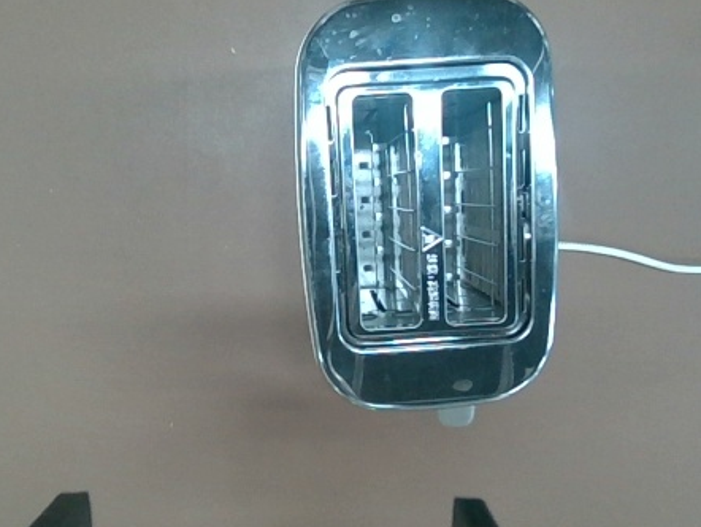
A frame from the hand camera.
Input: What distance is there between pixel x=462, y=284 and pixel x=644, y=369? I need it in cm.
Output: 23.7 cm or so.
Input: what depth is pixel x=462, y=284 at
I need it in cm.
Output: Looks like 46.9 cm.
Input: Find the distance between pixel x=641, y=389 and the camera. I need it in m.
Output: The depth is 0.585 m.
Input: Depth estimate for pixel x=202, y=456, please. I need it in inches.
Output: Looks like 22.3 in.
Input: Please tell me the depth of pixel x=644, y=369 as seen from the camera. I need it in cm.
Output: Looks like 58.3 cm.
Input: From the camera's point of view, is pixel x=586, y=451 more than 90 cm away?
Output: No.
